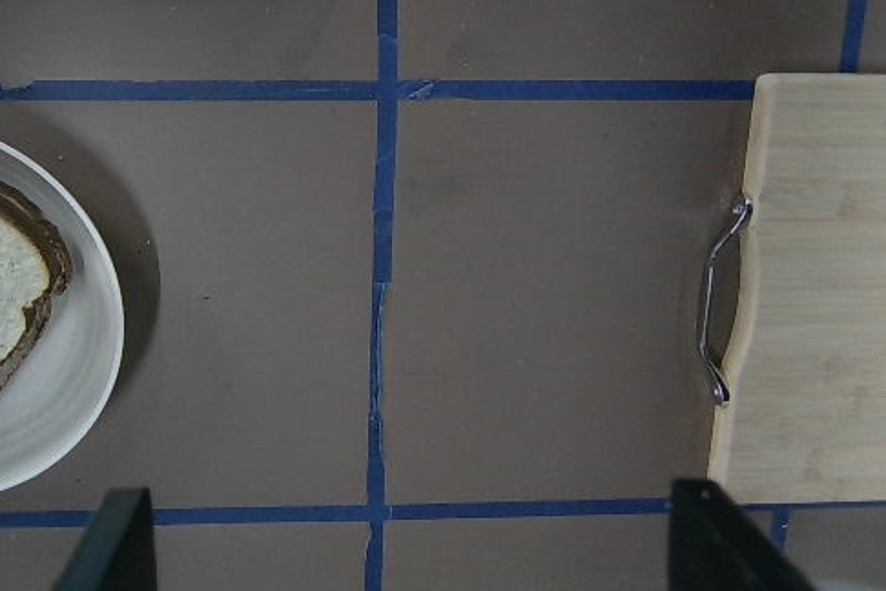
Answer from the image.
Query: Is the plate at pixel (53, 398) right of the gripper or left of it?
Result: My answer: left.
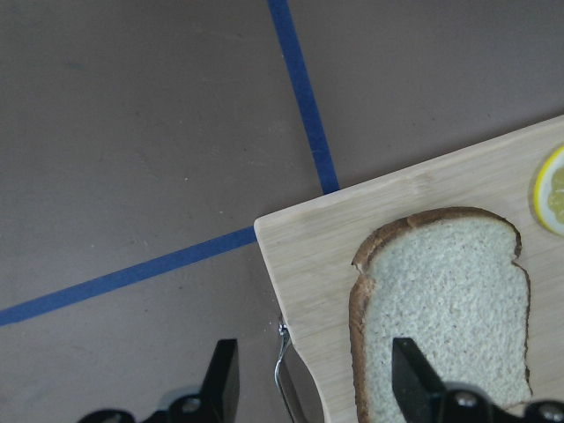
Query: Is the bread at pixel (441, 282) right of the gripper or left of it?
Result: My answer: right.
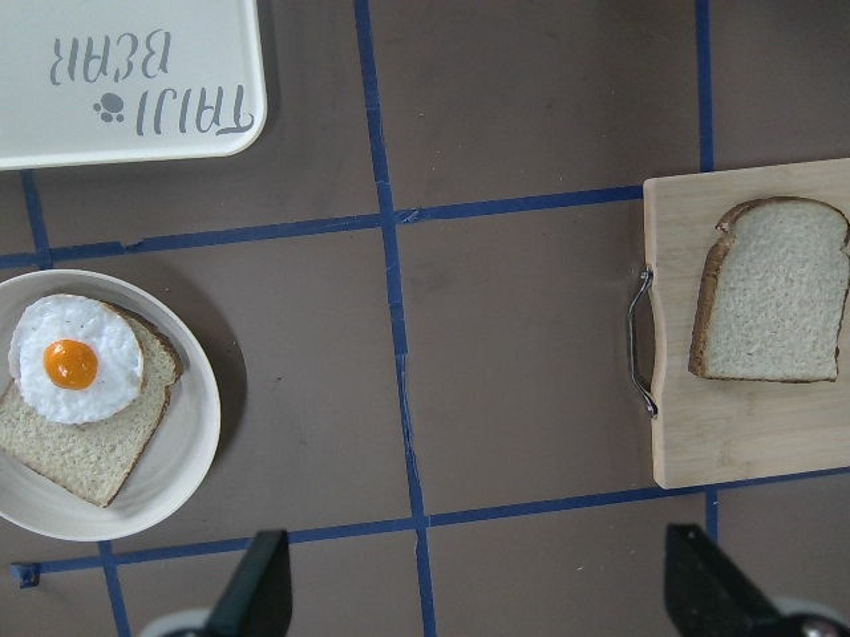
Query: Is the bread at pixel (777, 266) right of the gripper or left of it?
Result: My answer: right.
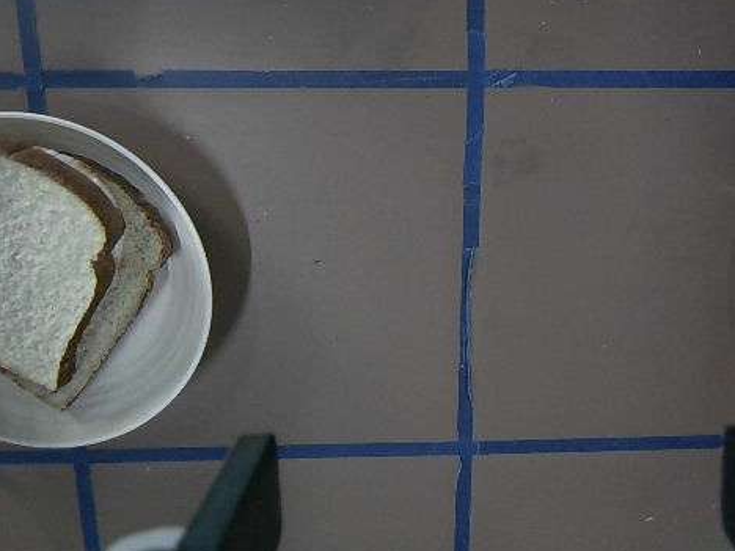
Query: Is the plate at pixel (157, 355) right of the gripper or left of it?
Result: My answer: left.
